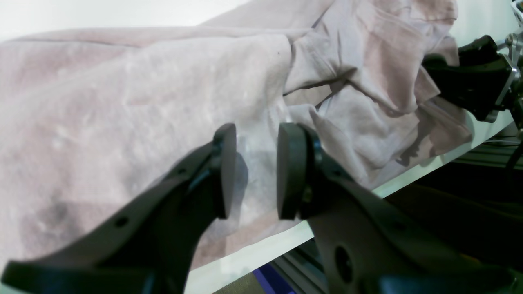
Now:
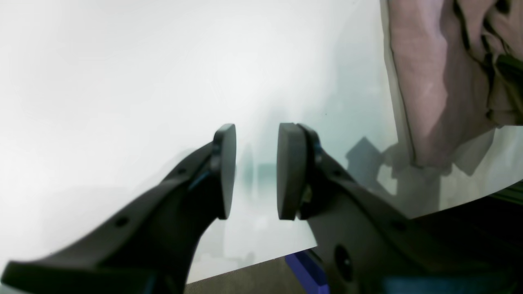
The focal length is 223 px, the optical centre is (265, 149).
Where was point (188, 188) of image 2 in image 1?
on the gripper
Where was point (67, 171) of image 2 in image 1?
out of view
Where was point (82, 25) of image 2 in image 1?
out of view
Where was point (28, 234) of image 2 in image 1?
out of view
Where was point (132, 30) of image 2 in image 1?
out of view
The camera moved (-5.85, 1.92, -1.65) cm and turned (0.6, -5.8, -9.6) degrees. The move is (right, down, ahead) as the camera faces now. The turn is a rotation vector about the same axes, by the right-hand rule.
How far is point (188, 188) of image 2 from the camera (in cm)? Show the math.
Match in image 1: it moves with the camera, so can't triangulate
Depth by eye ≈ 7.6 cm
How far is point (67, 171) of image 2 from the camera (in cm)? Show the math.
Match in image 1: out of view, so can't triangulate
Depth by eye ≈ 16.5 cm
